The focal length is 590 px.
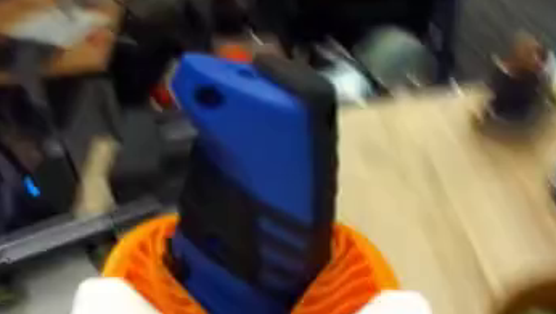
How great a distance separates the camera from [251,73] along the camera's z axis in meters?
0.160

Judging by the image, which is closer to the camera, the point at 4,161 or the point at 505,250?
the point at 505,250

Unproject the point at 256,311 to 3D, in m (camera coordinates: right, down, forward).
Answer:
(-0.006, 0.045, 0.169)

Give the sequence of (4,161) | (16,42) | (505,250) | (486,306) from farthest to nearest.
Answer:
(16,42)
(4,161)
(505,250)
(486,306)

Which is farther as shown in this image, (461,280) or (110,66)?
(110,66)

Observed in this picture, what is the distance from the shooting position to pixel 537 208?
0.732 meters

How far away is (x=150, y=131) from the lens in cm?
83.9

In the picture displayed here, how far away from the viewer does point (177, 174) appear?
79.2cm

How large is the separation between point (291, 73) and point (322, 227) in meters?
0.043

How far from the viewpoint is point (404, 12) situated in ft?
7.666

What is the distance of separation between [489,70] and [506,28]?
42.4 centimetres

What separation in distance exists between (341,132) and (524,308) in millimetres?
416

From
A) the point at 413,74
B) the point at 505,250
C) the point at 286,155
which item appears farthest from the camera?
the point at 413,74

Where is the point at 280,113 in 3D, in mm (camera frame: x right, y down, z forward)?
(0, -11, 151)

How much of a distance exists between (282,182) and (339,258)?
28mm

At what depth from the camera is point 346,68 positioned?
1.097 metres

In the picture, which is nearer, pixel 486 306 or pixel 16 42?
pixel 486 306

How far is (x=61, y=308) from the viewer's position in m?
0.329

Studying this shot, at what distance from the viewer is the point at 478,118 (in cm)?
86.4

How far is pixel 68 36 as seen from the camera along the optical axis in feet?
5.025

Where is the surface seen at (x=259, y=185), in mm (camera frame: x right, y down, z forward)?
(-5, 8, 161)

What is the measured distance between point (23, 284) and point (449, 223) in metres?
0.532

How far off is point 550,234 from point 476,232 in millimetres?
79
